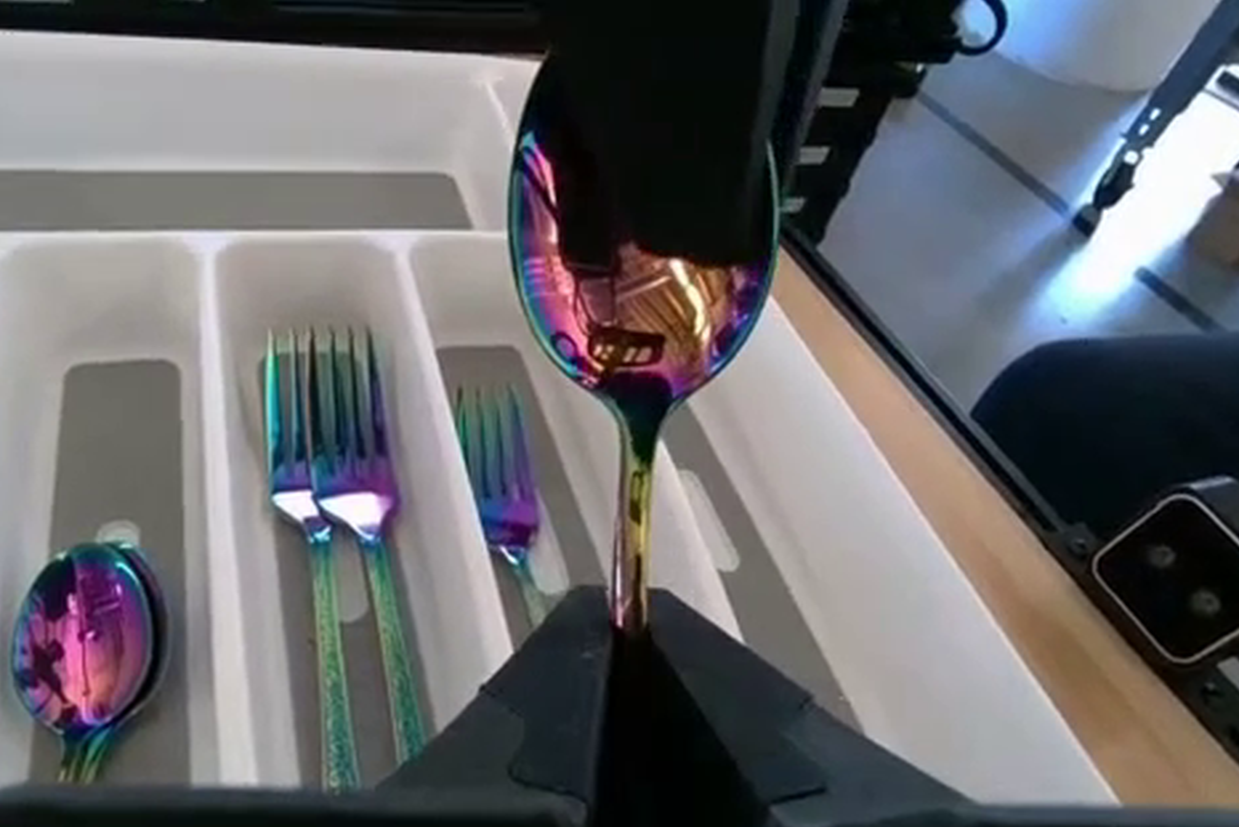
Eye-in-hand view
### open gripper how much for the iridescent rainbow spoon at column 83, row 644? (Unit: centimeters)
I'd put it at 3.3 centimetres.

